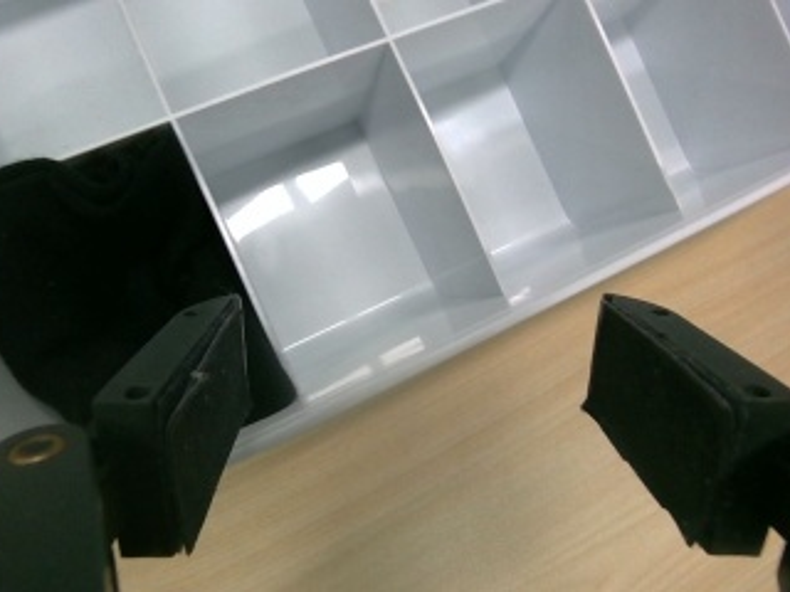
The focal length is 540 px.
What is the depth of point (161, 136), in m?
0.127
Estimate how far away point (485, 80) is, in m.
0.207
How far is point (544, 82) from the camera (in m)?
0.188
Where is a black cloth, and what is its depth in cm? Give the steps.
Position in the image: (77, 240)
Endpoints: (1, 349), (222, 245)
Size in pixels = √((222 - 1)² + (349 - 245)²) = 244 px
Actual size ≈ 5.6 cm
Distance = focal length × actual size / size in pixels = 540 × 5.6 / 244 = 12.4 cm
